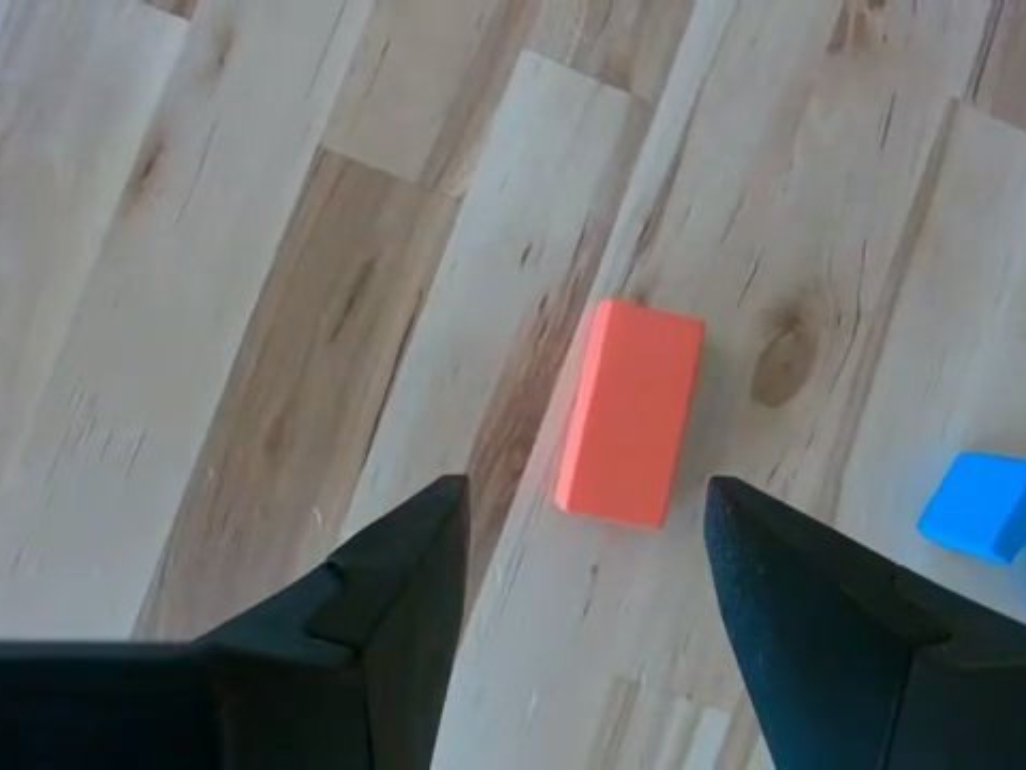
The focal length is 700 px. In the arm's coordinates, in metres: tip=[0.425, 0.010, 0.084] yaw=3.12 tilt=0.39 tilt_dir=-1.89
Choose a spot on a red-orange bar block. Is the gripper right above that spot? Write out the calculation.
Red-orange bar block: pixel (629, 411)
Spot straight below the gripper: (535, 466)
Gap right in the image ≈ 0.025 m
Gap up in the image ≈ 0.016 m
Image right, in the arm's axes = (cos(yaw), sin(yaw)) = (cos(3.12), sin(3.12)) = (-1.000, 0.022)
Image up, in the arm's axes = (-sin(yaw), cos(yaw)) = (-0.022, -1.000)
Move = gap right × image right + gap up × image up = 0.025 × (-1.000, 0.022) + 0.016 × (-0.022, -1.000) = (-0.025, -0.015) m
New position = tip + move = (0.425, 0.010) + (-0.025, -0.015) = (0.400, -0.005) m
Length of the move = √((-0.025)² + (-0.015)²) = 0.029 m
Lined up (within 0.02 m)? 0.029 ≥ 0.02, so no
